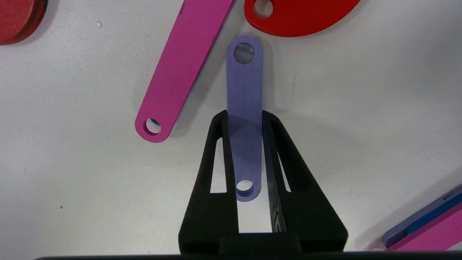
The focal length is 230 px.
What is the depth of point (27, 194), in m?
0.161
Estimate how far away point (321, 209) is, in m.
0.072
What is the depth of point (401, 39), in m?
0.112
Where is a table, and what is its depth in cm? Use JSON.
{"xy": [361, 108], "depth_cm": 12.5}
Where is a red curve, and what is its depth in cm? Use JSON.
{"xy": [299, 16], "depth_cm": 10.6}
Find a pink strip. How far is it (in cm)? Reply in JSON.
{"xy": [180, 68], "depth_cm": 11.6}
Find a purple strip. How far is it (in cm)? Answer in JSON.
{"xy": [244, 108], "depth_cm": 11.5}
